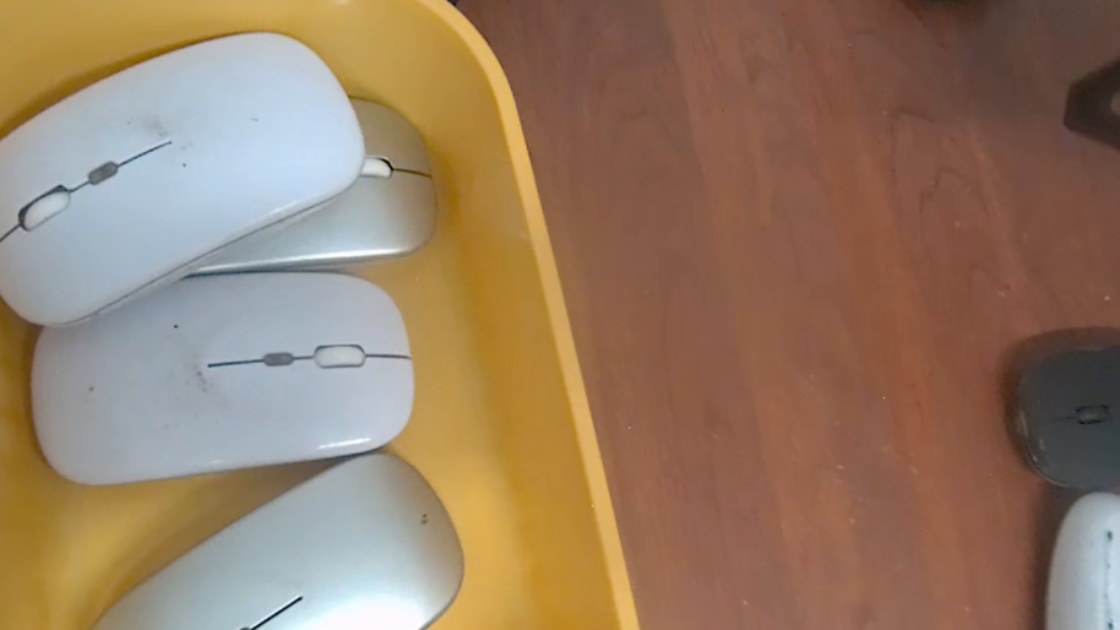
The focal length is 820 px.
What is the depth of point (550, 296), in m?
0.241
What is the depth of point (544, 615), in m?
0.274
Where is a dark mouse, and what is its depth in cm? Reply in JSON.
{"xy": [1115, 413], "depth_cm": 36.2}
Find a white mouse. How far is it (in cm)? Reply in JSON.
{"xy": [208, 142], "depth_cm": 23.3}
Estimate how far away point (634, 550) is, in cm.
30.3
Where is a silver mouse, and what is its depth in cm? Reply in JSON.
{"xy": [315, 586], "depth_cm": 24.1}
